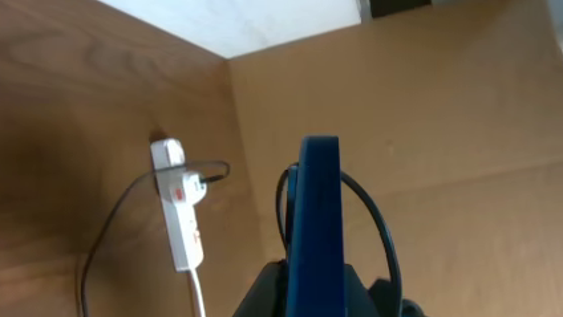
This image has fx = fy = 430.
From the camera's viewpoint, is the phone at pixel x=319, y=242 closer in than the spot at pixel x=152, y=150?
yes

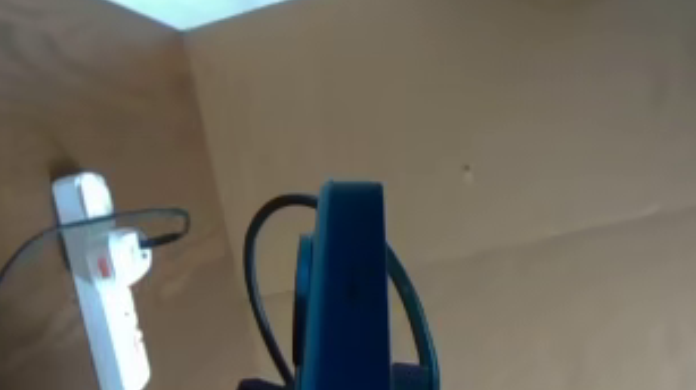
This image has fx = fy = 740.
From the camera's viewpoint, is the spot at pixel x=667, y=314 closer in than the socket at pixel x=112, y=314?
no

